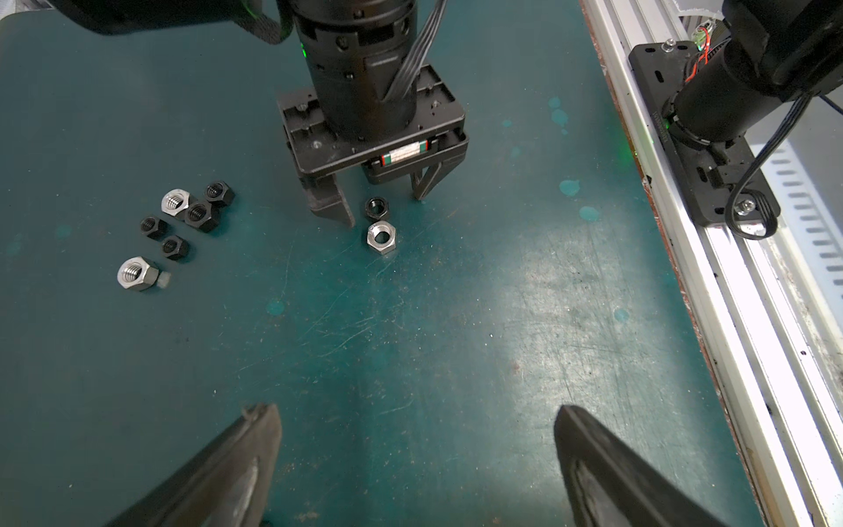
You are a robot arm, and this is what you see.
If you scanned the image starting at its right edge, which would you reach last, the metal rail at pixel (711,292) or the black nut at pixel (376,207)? the black nut
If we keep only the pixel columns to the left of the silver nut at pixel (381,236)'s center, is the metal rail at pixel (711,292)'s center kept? no
